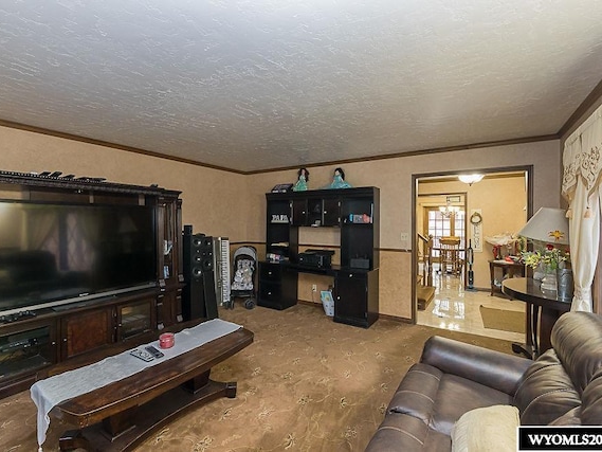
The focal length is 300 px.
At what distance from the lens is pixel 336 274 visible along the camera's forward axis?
14.7ft

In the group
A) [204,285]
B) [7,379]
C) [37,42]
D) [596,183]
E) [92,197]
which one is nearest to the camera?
[37,42]

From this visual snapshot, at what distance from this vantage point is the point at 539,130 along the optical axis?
3.38 metres

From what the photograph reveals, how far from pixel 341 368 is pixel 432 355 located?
46.4 inches

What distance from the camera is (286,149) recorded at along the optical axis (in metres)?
4.25

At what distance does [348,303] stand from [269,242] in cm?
190

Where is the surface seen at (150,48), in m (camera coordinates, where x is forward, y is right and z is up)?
(1.78, -0.91, 1.07)

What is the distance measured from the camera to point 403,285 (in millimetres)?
4501

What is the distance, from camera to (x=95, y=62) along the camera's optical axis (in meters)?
1.93

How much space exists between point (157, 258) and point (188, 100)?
216cm

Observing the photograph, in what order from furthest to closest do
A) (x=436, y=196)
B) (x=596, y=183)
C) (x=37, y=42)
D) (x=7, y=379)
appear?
(x=436, y=196)
(x=7, y=379)
(x=596, y=183)
(x=37, y=42)

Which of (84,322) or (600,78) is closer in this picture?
(600,78)

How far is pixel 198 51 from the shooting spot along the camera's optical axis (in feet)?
5.96

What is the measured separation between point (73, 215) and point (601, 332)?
4.16 m

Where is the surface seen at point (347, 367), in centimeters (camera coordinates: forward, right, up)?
(303, 47, -144)

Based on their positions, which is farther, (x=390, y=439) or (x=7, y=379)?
(x=7, y=379)

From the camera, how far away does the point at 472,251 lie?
702cm

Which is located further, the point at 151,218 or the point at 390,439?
the point at 151,218

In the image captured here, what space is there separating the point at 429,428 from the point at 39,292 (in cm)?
346

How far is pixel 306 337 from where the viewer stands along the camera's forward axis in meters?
3.84

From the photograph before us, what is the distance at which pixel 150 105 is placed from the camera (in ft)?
8.65

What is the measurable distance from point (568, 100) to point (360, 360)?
305 centimetres

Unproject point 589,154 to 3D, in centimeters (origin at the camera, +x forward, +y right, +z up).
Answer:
(215, 206, 51)
